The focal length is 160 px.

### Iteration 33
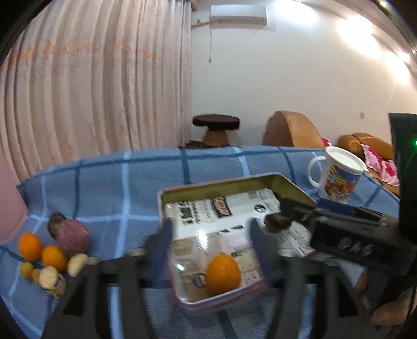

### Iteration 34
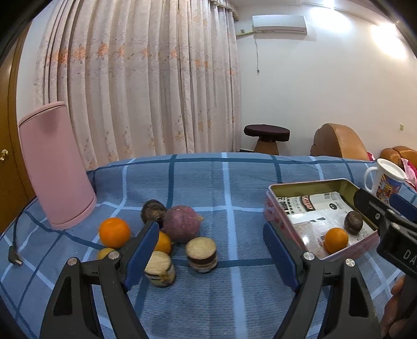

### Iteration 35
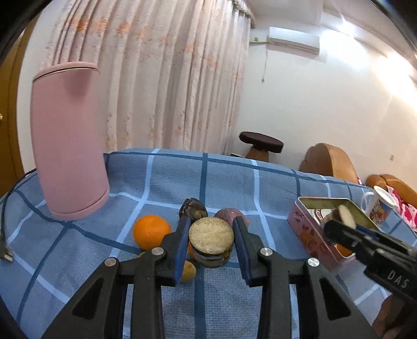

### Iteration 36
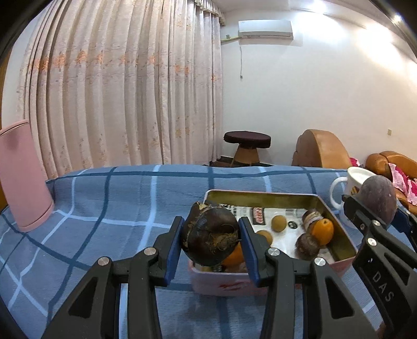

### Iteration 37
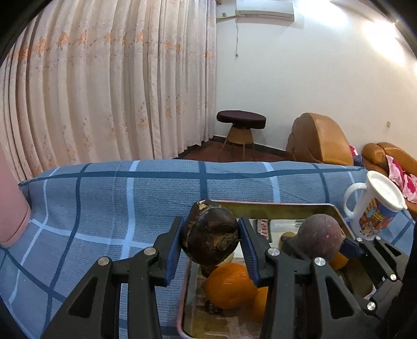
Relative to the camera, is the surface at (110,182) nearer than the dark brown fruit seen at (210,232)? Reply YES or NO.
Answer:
NO
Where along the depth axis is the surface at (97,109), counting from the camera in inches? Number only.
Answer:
31.1
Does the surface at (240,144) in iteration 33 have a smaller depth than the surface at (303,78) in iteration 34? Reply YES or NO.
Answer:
NO
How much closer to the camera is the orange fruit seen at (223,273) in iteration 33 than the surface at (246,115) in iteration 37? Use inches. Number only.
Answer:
68.8
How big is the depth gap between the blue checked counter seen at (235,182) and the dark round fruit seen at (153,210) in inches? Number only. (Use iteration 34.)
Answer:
2.6
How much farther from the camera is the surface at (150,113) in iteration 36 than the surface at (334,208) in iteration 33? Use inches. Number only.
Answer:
39.8
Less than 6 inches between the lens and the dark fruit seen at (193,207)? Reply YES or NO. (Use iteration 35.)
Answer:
NO
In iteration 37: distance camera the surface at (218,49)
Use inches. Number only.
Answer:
70.5
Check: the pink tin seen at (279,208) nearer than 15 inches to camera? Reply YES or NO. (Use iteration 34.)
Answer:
YES
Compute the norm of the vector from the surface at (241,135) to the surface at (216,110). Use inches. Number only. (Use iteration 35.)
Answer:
17.7
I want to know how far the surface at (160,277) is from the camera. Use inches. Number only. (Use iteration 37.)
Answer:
2.4
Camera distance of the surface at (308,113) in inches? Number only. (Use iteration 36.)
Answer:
72.9
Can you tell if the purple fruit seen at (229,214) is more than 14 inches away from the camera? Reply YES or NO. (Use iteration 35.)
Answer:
NO
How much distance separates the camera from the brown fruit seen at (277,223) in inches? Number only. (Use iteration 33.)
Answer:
7.2
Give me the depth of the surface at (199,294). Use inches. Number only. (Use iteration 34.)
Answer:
5.3
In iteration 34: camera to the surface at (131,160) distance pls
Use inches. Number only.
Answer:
13.2
